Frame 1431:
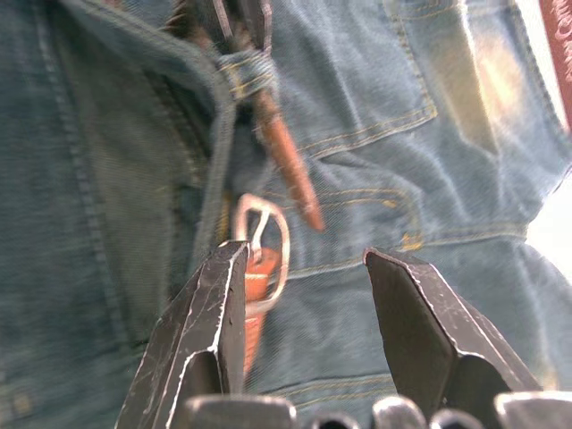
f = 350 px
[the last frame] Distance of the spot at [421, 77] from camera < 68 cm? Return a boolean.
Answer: true
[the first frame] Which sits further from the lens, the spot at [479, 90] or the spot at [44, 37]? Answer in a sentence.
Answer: Between the spot at [44, 37] and the spot at [479, 90], the more distant from the lens is the spot at [479, 90].
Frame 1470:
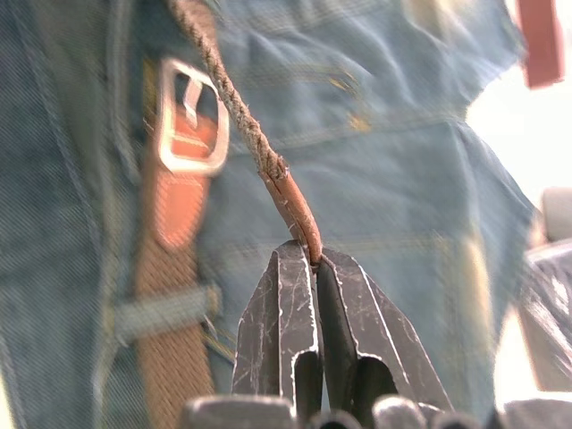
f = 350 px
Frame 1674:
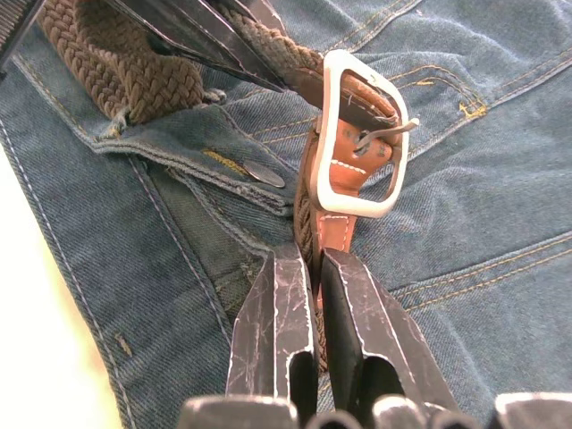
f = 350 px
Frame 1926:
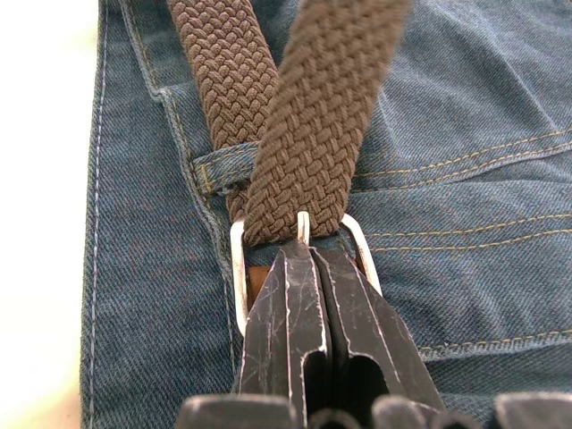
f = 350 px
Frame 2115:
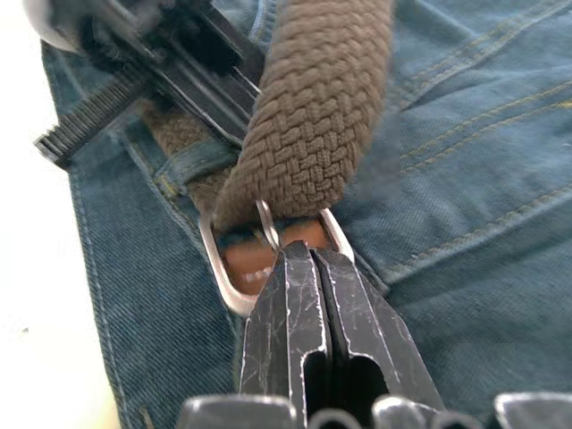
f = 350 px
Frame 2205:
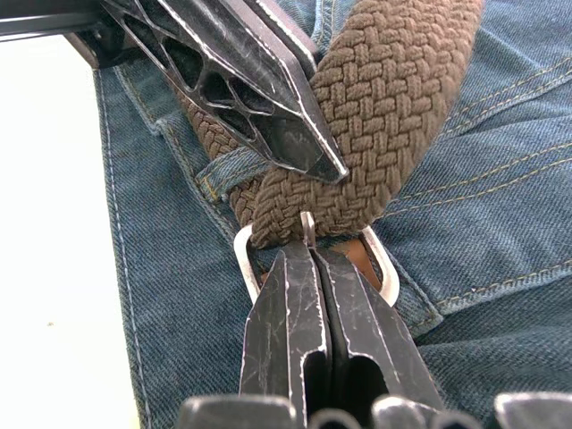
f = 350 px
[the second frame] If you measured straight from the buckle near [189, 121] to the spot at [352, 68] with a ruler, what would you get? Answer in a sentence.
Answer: From the buckle near [189, 121] to the spot at [352, 68] it is 13.4 cm.
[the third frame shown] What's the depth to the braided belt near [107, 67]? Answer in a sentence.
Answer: The braided belt near [107, 67] appears at a camera distance of 14.5 cm.
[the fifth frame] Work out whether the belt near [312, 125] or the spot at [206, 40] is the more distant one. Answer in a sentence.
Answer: Of the belt near [312, 125] and the spot at [206, 40], the one with the larger depth is the spot at [206, 40].
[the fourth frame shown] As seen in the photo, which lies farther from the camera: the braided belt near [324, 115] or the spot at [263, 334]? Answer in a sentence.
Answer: In terms of distance to the camera, between the braided belt near [324, 115] and the spot at [263, 334] the larger belongs to the braided belt near [324, 115].
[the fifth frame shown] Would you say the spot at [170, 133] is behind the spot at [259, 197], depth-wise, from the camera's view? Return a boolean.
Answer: true
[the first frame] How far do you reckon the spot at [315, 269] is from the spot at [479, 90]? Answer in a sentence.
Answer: The 3D distance between the spot at [315, 269] and the spot at [479, 90] comes to 22.7 cm.
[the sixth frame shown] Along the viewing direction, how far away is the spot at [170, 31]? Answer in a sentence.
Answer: The camera is separated from the spot at [170, 31] by 8.3 cm.
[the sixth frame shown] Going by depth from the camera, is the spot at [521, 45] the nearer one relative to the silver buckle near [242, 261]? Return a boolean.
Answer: false
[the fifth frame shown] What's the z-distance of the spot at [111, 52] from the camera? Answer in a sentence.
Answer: The distance between the lens and the spot at [111, 52] is 12.1 cm.
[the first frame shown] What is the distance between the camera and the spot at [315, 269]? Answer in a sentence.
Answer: Looking through the camera, the spot at [315, 269] is about 19.2 cm away.
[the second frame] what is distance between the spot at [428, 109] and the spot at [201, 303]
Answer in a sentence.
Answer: The spot at [428, 109] and the spot at [201, 303] are 23.3 cm apart.
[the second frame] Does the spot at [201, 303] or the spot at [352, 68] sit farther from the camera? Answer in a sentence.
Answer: Of the spot at [201, 303] and the spot at [352, 68], the camera is farther from the spot at [352, 68].
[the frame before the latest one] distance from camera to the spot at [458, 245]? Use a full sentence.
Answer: The camera's distance to the spot at [458, 245] comes out to 11.2 cm.
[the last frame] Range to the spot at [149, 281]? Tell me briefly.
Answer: The spot at [149, 281] is at a depth of 11.5 cm.
